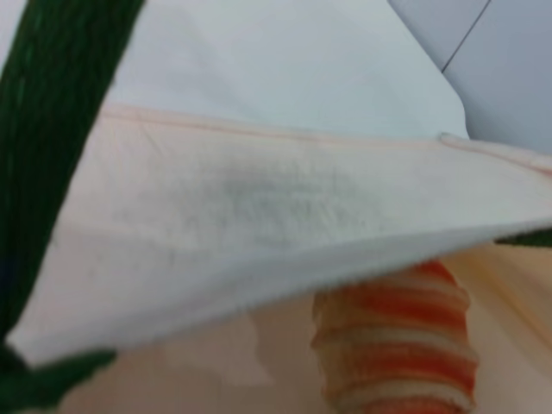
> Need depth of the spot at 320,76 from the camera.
431 mm
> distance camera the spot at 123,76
358 mm
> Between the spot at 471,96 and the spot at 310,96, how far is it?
166 mm
